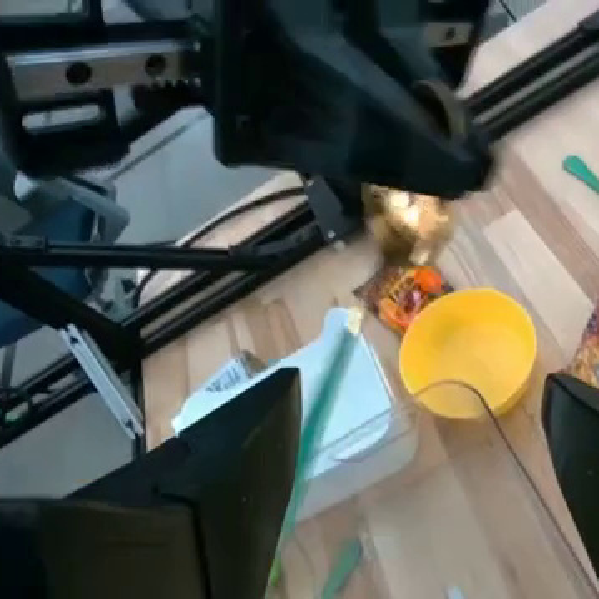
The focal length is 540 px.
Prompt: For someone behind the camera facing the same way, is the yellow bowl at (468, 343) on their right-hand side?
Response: Yes.

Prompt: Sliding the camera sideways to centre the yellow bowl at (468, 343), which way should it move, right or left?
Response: Right.

